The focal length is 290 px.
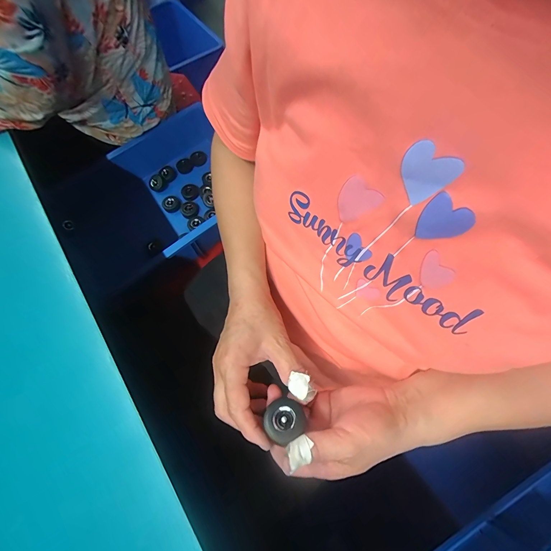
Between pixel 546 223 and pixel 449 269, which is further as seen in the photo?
pixel 449 269

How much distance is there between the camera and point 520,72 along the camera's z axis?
4.70 inches

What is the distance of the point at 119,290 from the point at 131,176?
1.214 ft

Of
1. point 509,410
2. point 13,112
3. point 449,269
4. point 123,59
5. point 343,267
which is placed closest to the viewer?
point 449,269

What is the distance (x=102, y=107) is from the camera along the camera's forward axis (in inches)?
24.46

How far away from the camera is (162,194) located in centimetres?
71.3

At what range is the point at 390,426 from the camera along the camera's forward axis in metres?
0.238

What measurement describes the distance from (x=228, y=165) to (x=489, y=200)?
28.7 centimetres

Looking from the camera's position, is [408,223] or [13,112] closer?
[408,223]

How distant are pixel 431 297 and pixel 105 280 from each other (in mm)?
541

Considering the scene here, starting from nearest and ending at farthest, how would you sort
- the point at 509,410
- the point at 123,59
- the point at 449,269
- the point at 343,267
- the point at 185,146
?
1. the point at 449,269
2. the point at 343,267
3. the point at 509,410
4. the point at 123,59
5. the point at 185,146

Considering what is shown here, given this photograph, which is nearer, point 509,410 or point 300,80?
point 300,80

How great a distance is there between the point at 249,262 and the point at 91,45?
54.8cm

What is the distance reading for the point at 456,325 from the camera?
0.185 metres

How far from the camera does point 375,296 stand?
21.2 centimetres

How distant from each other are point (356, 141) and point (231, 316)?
18.8 centimetres

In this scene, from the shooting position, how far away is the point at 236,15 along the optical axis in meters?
0.197

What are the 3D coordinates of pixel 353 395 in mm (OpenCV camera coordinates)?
(77, 118, 281)

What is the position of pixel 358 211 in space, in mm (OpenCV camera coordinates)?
(56, -43, 194)

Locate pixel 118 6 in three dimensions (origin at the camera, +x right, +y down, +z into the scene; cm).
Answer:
(-29.3, -50.2, 53.3)

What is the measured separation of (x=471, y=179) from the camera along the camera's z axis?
0.143 metres

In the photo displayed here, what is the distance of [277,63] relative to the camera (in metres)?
0.184

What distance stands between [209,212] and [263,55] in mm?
474
